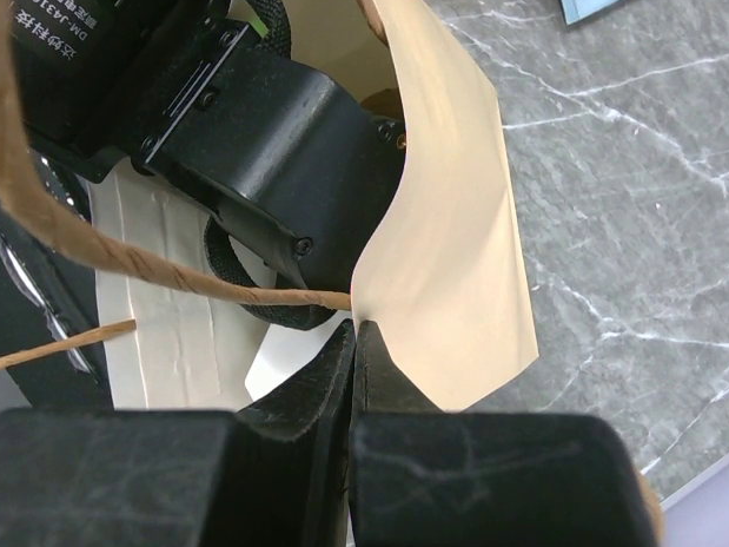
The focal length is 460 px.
what is distance of the spot at pixel column 677, row 518 to the camera
No need to be exact.

481 mm.

Estimate the camera's range to the spot at pixel column 701, row 300. No need to be exact.

463 mm.

how far between the spot at pixel column 715, row 98 and the spot at pixel column 701, row 300
No need to be exact.

206 mm.

what's the real distance the spot at pixel column 309, row 182 to the spot at pixel column 677, row 518
No need to be exact.

579 mm.

How far back from the lens is the spot at pixel column 425, row 509? No need to be exact.

30 mm.

